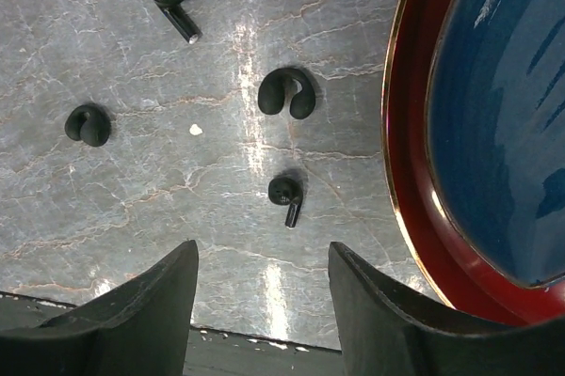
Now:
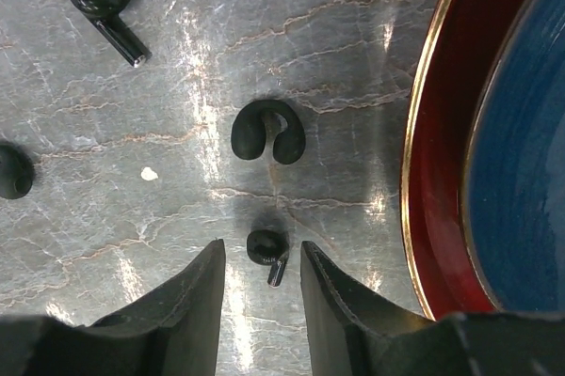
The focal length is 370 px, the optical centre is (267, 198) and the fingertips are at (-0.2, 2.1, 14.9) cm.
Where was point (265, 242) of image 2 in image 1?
[283, 186]
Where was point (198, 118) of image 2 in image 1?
[234, 84]
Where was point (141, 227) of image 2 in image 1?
[187, 175]
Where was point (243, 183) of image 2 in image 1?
[268, 138]
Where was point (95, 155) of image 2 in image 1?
[156, 114]
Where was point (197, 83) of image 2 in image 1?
[235, 56]
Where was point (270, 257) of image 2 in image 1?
[286, 197]
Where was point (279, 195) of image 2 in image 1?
[295, 148]
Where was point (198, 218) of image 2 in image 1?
[231, 167]
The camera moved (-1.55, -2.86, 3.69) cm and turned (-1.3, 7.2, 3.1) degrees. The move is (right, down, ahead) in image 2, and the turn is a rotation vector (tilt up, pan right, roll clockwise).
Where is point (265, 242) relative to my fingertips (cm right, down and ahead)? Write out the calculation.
In image 1: (283, 186)
Lens distortion: small
With the camera's turn undone = (283, 186) rotated by (1.3, -7.2, -3.1) degrees = (236, 178)
Parallax in y = 178 - 242 = -64 px
Pixels from centre = 178 - 198 = -20 px
Depth = (focal length · move down - pixels from centre · move ahead) / parallax = (370 · (-2.86) - (-20) · 3.69) / (-64) = (-1058.2 - (-73.8)) / (-64) = -984.4 / (-64) = 15.4 cm
Right of the camera = (x - centre x) · depth / focal length = (265 - 267) · 15.4 / 370 = -0.1 cm
Down from the camera = (y - centre y) · depth / focal length = (242 - 198) · 15.4 / 370 = 1.8 cm
Offset = (right, down, depth) - fingertips = (-0.1, 1.8, 15.4) - (-0.2, 2.1, 14.9) = (0.1, -0.3, 0.5) cm
Would closing now pinch that exact spot? maybe
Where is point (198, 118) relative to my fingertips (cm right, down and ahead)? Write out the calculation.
In image 1: (234, 84)
Lens distortion: small
With the camera's turn undone = (234, 84) rotated by (1.3, -7.2, -3.1) degrees = (179, 76)
Parallax in y = 76 - 118 = -42 px
Pixels from centre = 76 - 198 = -122 px
Depth = (focal length · move down - pixels from centre · move ahead) / parallax = (370 · (-2.86) - (-122) · 3.69) / (-42) = (-1058.2 - (-450.18)) / (-42) = -608.02 / (-42) = 14.5 cm
Right of the camera = (x - centre x) · depth / focal length = (198 - 267) · 14.5 / 370 = -2.7 cm
Down from the camera = (y - centre y) · depth / focal length = (118 - 198) · 14.5 / 370 = -3.1 cm
Offset = (right, down, depth) - fingertips = (-2.7, -3.1, 14.5) - (-0.2, 2.1, 14.9) = (-2.5, -5.2, -0.4) cm
Would closing now pinch that exact spot? no
